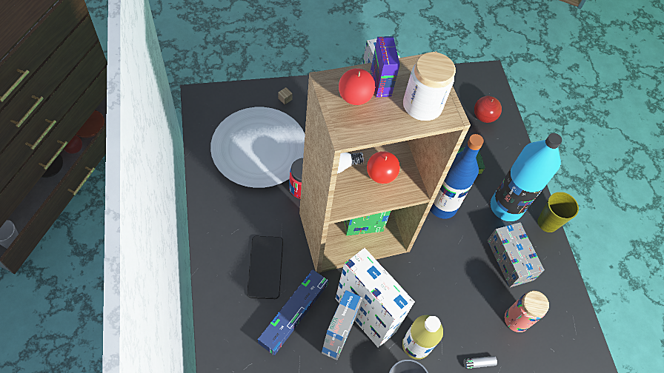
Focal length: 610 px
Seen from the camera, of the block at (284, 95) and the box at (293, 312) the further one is the block.
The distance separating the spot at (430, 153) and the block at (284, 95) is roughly 0.59 metres.
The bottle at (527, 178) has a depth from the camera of 1.38 metres.
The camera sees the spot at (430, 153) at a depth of 1.19 metres.
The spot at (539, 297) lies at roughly 1.32 metres from the camera.
